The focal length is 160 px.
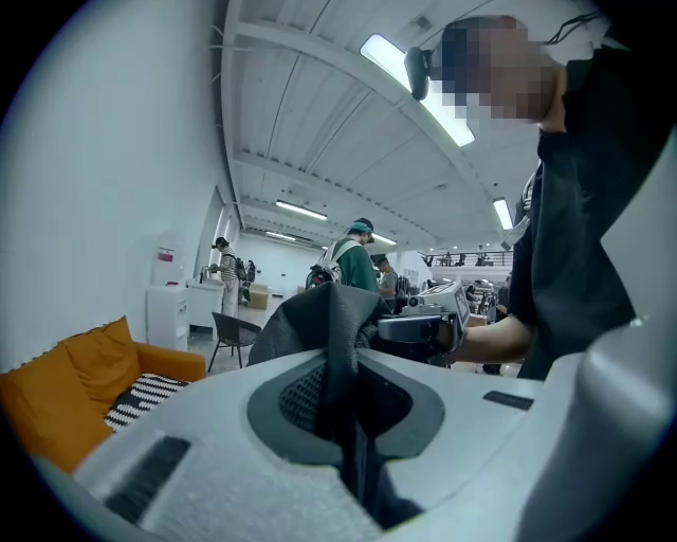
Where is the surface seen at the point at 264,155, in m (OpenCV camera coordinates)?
(-1.144, -1.809, 2.088)

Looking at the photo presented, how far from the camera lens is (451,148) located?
133.3cm

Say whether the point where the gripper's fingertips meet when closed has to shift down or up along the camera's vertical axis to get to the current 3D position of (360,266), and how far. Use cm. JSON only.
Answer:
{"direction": "up", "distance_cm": 7.5}

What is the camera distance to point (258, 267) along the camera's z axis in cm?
465.2

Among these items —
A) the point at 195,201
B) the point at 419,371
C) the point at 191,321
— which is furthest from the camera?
the point at 191,321

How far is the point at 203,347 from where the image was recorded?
1.61 metres

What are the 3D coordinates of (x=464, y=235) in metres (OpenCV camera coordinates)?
(3.477, -0.925, 3.651)

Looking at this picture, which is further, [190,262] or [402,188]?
[402,188]

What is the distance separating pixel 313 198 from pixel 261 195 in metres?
1.33

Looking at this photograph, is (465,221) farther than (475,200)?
Yes

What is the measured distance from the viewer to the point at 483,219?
270.4 cm

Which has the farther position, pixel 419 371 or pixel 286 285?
pixel 286 285

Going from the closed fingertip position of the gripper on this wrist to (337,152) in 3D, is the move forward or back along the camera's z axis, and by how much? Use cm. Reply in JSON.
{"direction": "forward", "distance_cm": 184.9}

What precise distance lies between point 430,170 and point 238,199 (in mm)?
4053

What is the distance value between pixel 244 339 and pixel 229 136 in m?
2.42

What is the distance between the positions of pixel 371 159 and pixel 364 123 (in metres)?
0.62

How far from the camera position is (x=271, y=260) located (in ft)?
15.68

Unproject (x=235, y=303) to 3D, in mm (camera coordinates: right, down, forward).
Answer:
(-1723, 574, 2411)

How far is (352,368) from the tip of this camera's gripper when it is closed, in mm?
21

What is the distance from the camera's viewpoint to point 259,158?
6.909ft

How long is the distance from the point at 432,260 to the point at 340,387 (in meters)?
5.40

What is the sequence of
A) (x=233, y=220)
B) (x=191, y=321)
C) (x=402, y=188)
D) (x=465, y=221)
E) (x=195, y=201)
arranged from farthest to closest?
1. (x=233, y=220)
2. (x=465, y=221)
3. (x=402, y=188)
4. (x=191, y=321)
5. (x=195, y=201)

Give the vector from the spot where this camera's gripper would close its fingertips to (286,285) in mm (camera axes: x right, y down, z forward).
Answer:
(-1645, 455, 4849)

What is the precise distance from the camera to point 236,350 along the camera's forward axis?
1.83 m

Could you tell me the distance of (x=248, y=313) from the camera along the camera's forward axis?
351.2cm

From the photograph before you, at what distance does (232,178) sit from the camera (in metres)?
2.43

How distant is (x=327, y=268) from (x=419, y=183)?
2.32 metres
